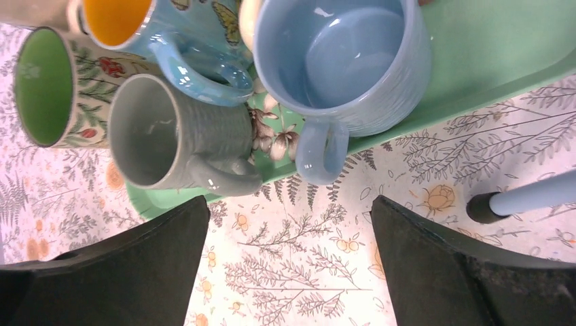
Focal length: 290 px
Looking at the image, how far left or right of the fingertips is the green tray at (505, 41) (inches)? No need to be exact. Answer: 6 inches to the right.
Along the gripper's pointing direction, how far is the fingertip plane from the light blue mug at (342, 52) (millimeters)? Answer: 132 millimeters.
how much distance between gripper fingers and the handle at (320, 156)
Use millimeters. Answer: 40 millimeters.
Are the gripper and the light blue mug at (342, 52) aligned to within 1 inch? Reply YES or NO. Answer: NO.
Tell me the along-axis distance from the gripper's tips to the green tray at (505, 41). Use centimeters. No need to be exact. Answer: 10 centimeters.
